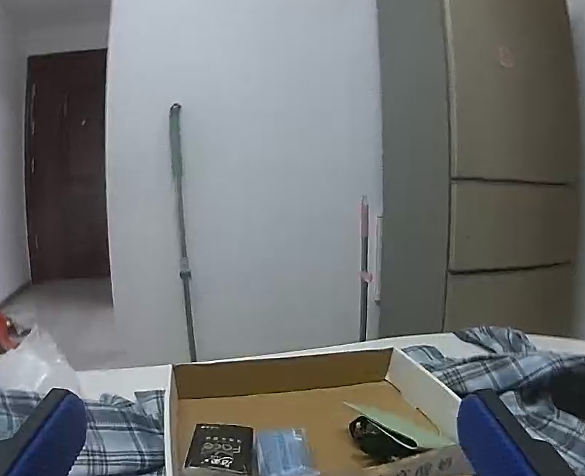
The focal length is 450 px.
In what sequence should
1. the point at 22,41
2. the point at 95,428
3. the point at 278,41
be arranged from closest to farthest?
the point at 95,428, the point at 278,41, the point at 22,41

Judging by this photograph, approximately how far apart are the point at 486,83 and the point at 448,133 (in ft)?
0.617

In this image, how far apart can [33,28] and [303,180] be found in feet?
11.720

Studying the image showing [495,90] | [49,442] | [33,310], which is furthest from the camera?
[33,310]

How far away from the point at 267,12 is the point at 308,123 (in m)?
0.423

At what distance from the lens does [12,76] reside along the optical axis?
3.165 metres

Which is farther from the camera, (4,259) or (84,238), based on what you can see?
(84,238)

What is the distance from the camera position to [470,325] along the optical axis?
118.0 centimetres

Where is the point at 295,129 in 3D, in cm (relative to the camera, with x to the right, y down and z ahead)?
(1.0, -36.8, 149.3)

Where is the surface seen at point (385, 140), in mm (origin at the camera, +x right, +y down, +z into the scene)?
(328, -343, 1523)

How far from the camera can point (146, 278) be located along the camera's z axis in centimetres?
142.7

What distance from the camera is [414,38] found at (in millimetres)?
1247

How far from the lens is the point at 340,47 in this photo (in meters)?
1.494

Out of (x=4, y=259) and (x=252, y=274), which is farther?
(x=4, y=259)

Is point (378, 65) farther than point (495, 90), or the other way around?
point (378, 65)

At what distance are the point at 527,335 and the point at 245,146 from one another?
3.588ft

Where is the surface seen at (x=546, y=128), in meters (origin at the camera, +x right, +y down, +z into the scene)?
(0.763, -0.334, 1.160)

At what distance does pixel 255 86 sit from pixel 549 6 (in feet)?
3.376

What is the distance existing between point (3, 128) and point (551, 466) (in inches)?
156.78

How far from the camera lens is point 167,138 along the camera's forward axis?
1.398 meters

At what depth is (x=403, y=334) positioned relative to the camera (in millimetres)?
1442

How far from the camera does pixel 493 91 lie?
1101 mm

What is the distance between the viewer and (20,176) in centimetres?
347.9
